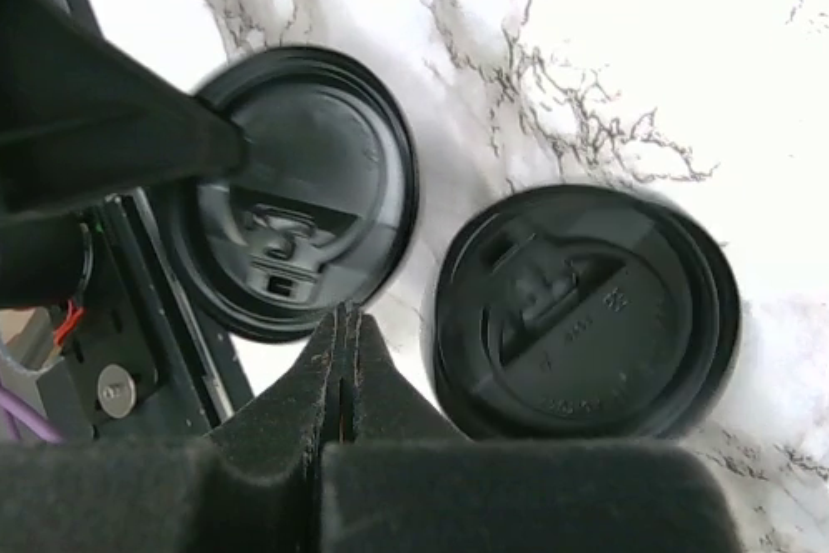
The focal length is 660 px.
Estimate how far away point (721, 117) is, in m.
0.22
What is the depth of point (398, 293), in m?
0.28
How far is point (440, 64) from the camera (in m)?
0.27
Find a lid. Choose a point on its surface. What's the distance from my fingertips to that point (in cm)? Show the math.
Where the fingertips would meet: pixel (350, 330), depth: about 14.9 cm
Lid: pixel (590, 298), depth: about 22.0 cm
Ahead = object depth - fingertip depth = 22.0 - 14.9 = 7.1 cm
Right of the fingertips: about 7.8 cm
Down from the fingertips: about -0.1 cm
Straight-line distance = sqrt(ahead^2 + right^2 + down^2) = sqrt(7.1^2 + 7.8^2 + (-0.1)^2) = 10.5 cm
